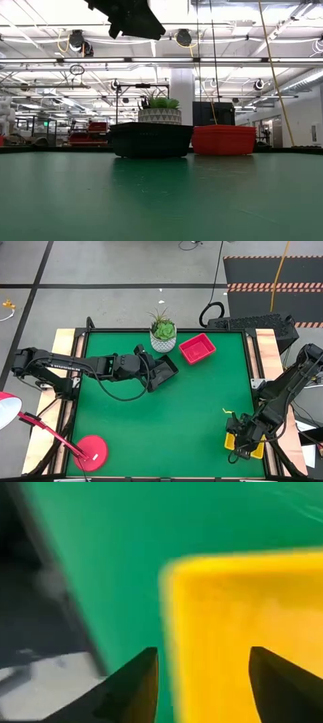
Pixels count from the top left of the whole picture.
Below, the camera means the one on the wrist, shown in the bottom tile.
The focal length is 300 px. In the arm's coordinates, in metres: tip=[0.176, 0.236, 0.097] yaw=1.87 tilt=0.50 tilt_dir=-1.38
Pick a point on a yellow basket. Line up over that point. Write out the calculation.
Yellow basket: pixel (314, 624)
Spot straight below the gripper: (264, 596)
Offset right in the image ≈ 0.029 m
Offset up in the image ≈ -0.013 m
Image right, in the arm's axes = (cos(yaw), sin(yaw)) = (cos(1.87), sin(1.87)) = (-0.295, 0.956)
Image up, in the arm's axes = (-sin(yaw), cos(yaw)) = (-0.956, -0.295)
Move = offset right × image right + offset up × image up = 0.029 × (-0.295, 0.956) + (-0.013) × (-0.956, -0.295) = (0.004, 0.032) m
Goal = tip + move = (0.176, 0.236) + (0.004, 0.032) = (0.180, 0.268) m
Length of the move = √(0.004² + 0.032²) = 0.032 m
Already lined up (within 0.02 m)? 0.032 ≥ 0.02, so no
